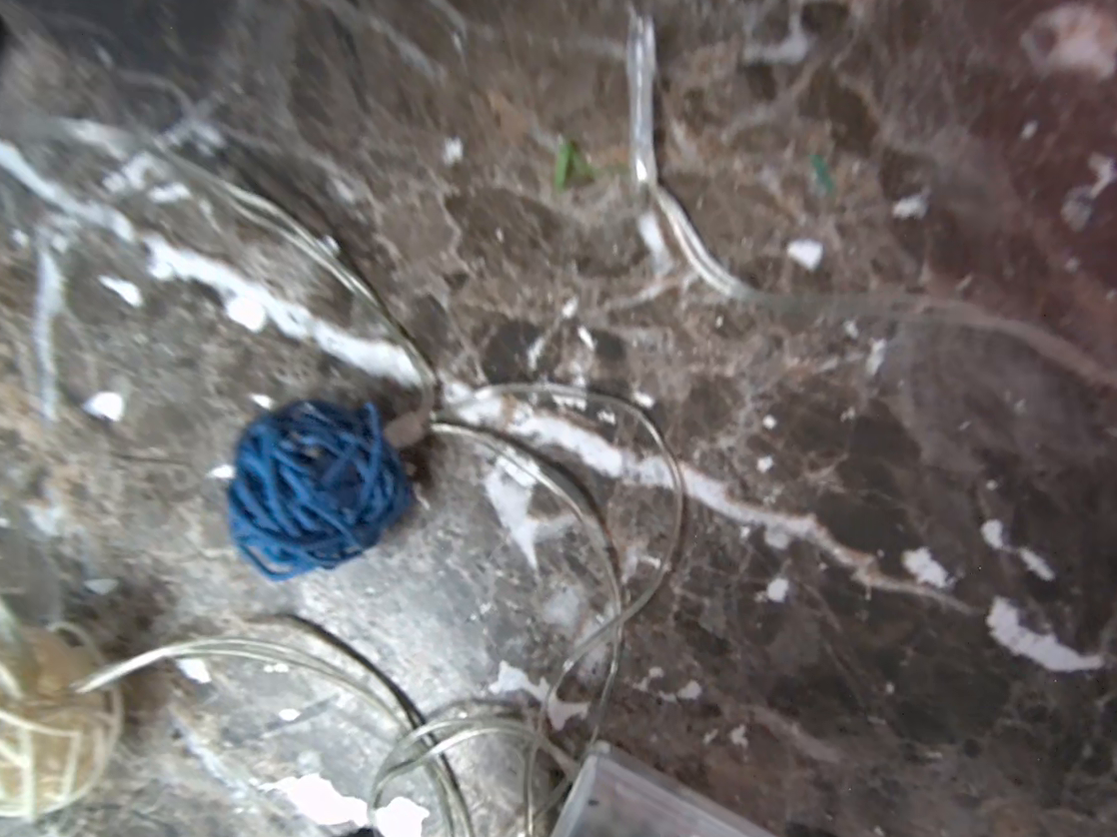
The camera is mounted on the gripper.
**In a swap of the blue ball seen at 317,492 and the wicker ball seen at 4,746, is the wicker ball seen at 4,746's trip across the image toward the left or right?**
Right

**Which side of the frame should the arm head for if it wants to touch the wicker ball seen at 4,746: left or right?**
Left

